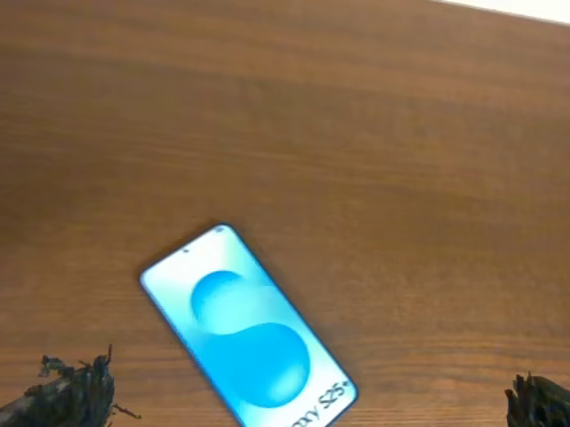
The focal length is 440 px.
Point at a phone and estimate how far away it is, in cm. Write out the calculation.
Position in the image: (282, 383)
Opposite edges: (205, 374), (295, 309)
Size in pixels = √((295 - 205)² + (374 - 309)²) = 111 px
Real size ≈ 7.4 cm
Distance from the camera = focal length · real size / size in pixels = 440 · 7.4 / 111 = 29.3 cm
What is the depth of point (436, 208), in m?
0.38
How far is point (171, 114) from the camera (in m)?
0.36
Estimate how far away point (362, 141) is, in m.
0.39
